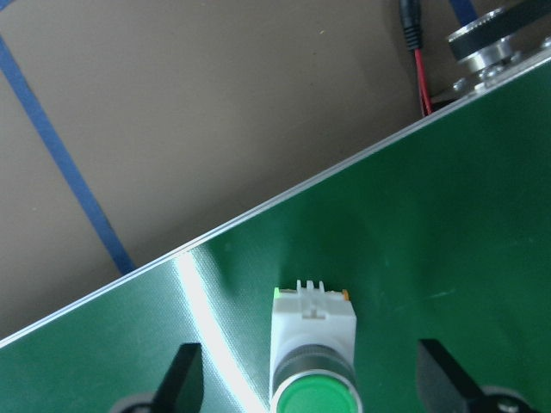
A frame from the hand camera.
Question: From the camera, how far is the spot at (17,302), in cm? Roughly is fine. Digits only.
Answer: 26

Question: Give me the range from the camera to the spot at (57,292). Give it in cm. Roughly is fine. Digits only.
Answer: 26

Question: From the camera's point of view, is the spot at (236,99) more than 10 cm away? (Y/N)
Answer: Y

Question: What's the z-distance of the spot at (161,48) from the camera, in cm? Roughly is fine. Digits only.
Answer: 23

Question: What's the distance to the spot at (215,115) from the camera position, in cm? Roughly is fine. Digits only.
Answer: 24

